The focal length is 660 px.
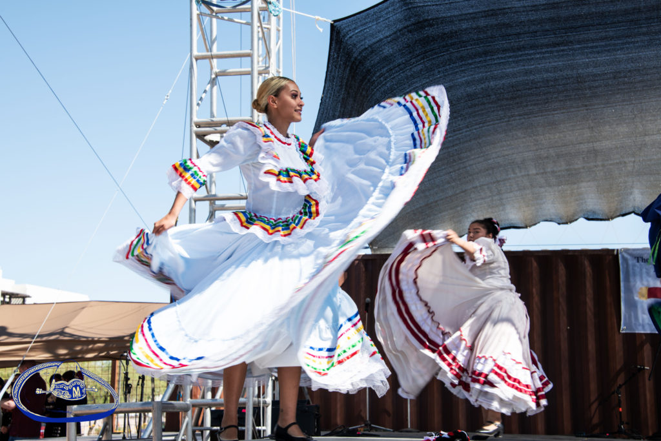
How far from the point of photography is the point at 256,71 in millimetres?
5488

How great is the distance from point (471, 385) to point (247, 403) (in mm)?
1189

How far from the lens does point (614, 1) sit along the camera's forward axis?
405cm

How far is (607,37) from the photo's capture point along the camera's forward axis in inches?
168

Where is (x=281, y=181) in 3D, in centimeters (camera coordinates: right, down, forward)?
(-19, -15, 256)

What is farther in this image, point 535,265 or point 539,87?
point 535,265

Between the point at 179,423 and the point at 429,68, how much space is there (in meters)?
5.09

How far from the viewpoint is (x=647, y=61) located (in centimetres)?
438

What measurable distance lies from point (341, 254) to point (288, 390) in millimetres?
556

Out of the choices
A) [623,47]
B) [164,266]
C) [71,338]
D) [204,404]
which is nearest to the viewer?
[164,266]

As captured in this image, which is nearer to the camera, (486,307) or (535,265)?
(486,307)

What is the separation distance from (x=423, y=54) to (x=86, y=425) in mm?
10187

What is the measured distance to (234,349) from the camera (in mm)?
2160

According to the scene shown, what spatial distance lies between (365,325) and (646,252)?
2.60 meters

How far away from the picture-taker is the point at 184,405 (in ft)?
8.75

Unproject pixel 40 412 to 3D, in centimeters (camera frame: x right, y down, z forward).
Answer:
(-94, 62, 214)

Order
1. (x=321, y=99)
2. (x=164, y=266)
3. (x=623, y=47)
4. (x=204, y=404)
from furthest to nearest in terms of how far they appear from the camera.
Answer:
(x=321, y=99)
(x=623, y=47)
(x=204, y=404)
(x=164, y=266)

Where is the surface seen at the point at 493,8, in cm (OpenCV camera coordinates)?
(105, -137, 425)

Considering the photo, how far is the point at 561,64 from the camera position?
4.54 m

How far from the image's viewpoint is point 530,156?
208 inches

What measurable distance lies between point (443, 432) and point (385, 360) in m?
3.41

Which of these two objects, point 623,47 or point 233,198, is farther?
point 233,198

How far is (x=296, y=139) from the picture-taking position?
2.79 m
